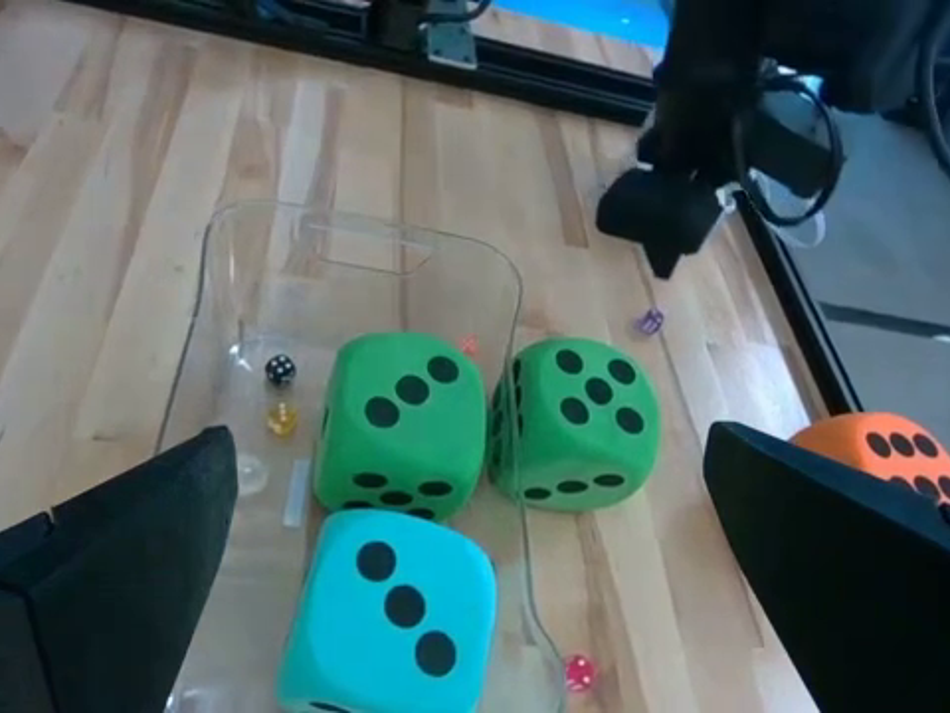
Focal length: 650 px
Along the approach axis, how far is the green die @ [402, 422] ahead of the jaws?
Roughly 18.4 cm.
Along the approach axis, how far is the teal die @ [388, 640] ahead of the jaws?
Roughly 10.2 cm.
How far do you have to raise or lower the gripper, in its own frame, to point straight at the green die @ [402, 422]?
Down 8.3 cm.
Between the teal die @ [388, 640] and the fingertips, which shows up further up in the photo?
The fingertips.
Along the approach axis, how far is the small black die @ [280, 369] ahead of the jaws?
Roughly 26.5 cm.
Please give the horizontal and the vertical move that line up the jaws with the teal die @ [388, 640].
Left 2.6 cm, down 13.7 cm.
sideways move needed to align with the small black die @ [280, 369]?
Left 9.9 cm.
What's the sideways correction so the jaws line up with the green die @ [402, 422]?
Left 2.3 cm.
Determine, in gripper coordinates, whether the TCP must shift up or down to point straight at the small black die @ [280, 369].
Down.
